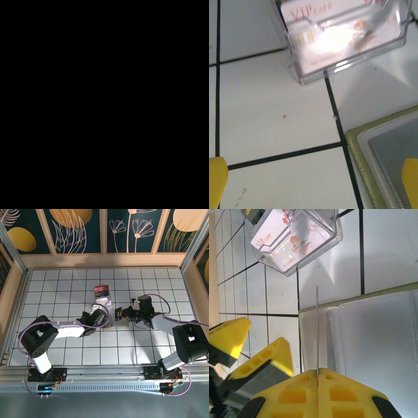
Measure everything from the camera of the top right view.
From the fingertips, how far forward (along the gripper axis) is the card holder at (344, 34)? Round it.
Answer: 3 inches along the approach axis.
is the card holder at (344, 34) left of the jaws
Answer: no
